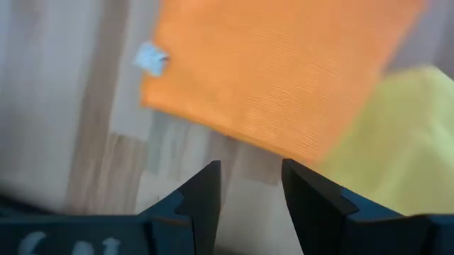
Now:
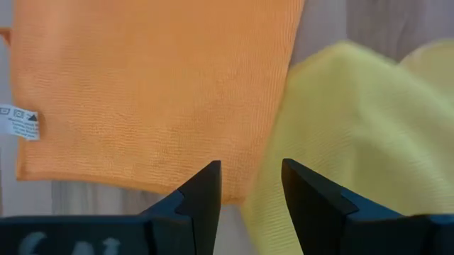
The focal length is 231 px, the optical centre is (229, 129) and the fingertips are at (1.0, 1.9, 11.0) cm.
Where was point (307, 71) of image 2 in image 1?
[397, 82]
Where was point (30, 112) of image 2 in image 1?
[163, 54]
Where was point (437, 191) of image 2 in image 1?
out of view
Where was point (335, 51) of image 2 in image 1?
[423, 73]
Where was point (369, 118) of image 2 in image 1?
[435, 131]
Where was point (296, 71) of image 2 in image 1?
[387, 80]
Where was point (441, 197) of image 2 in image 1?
out of view
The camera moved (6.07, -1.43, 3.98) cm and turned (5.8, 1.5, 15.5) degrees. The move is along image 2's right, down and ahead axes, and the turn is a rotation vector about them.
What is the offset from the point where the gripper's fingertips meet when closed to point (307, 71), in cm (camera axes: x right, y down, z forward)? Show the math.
Match in image 1: (397, 82)
Lens distortion: small
Corrected for the turn = (397, 82) rotated by (-5.8, -1.5, -15.5) degrees = (369, 66)
Parallax in x = 369 − 307 = 62 px
Pixels from centre = 369 − 229 = 140 px
Depth = (focal length × move right − pixels from centre × move ahead) ÷ parallax = (231 × 6.07 − 140 × 3.98) ÷ 62 = (1402.17 − 557.2) ÷ 62 = 844.97 ÷ 62 = 13.6 cm
Right of the camera = (x − centre x) × depth ÷ focal length = (307 − 229) × 13.6 ÷ 231 = 4.6 cm
Down from the camera = (y − centre y) × depth ÷ focal length = (71 − 129) × 13.6 ÷ 231 = -3.4 cm
From the fingertips = (right, down, depth) − fingertips = (4.6, -3.4, 13.6) − (1.0, 1.9, 11.0) = (3.6, -5.3, 2.6) cm
Between the fingers? no
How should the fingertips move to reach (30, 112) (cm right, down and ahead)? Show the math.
Match in image 1: (163, 54)
Lens distortion: small
Corrected for the turn = (163, 54) rotated by (-5.8, -1.5, -15.5) degrees = (144, 99)
Parallax in x = 144 − 30 = 114 px
Pixels from centre = 144 − 229 = -85 px
Depth = (focal length × move right − pixels from centre × move ahead) ÷ parallax = (231 × 6.07 − (-85) × 3.98) ÷ 114 = (1402.17 − (-338.3)) ÷ 114 = 1740.47 ÷ 114 = 15.3 cm
Right of the camera ≈ -13.4 cm
Down from the camera ≈ -1.2 cm
From the fingertips = (right, down, depth) − fingertips = (-13.4, -1.2, 15.3) − (1.0, 1.9, 11.0) = (-14.4, -3.1, 4.3) cm
Between the fingers? no
